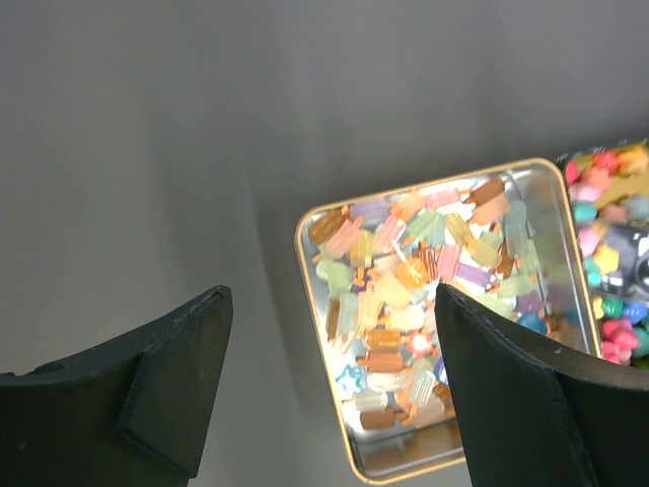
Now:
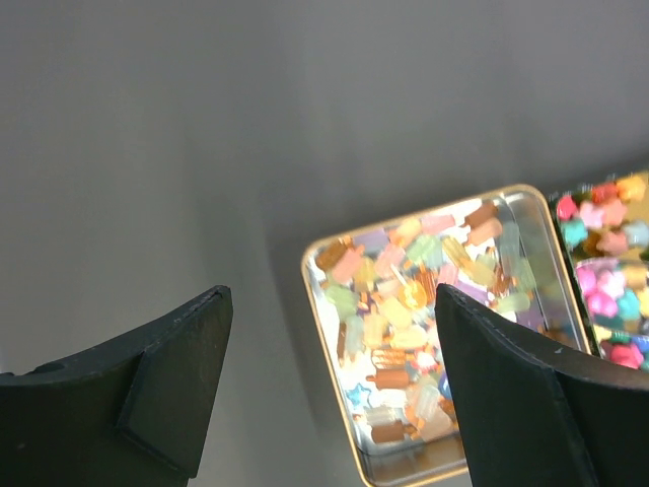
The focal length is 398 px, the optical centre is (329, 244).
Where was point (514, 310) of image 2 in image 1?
[515, 295]
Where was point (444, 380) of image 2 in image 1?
[440, 366]
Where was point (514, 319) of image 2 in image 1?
[515, 304]
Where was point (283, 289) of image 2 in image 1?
[271, 261]
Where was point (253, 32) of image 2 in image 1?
out of view
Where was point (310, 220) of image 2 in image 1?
[304, 187]
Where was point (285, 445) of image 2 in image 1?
[267, 430]
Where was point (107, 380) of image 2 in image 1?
on the gripper
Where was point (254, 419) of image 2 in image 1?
[233, 401]
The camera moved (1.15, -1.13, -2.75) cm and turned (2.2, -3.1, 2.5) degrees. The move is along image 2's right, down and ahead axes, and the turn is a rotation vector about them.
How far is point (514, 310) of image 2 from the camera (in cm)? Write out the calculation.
Match in image 1: (515, 295)
Lens distortion: small
Without the rotation = (515, 295) rotated by (-2.2, 3.1, -2.5) degrees = (546, 303)
Parallax in x = 546 - 514 = 32 px
Pixels from centre = 546 - 329 = 217 px
Depth = (focal length * move right - pixels from centre * move ahead) / parallax = (398 * 1.15 - 217 * (-2.75)) / 32 = (457.7 - (-596.75)) / 32 = 1054.45 / 32 = 33.0 cm
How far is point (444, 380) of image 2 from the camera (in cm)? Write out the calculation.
Match in image 1: (440, 366)
Lens distortion: small
Without the rotation = (440, 366) rotated by (-2.2, 3.1, -2.5) degrees = (471, 380)
Parallax in x = 471 - 444 = 27 px
Pixels from centre = 471 - 329 = 142 px
Depth = (focal length * move right - pixels from centre * move ahead) / parallax = (398 * 1.15 - 142 * (-2.75)) / 27 = (457.7 - (-390.5)) / 27 = 848.2 / 27 = 31.4 cm
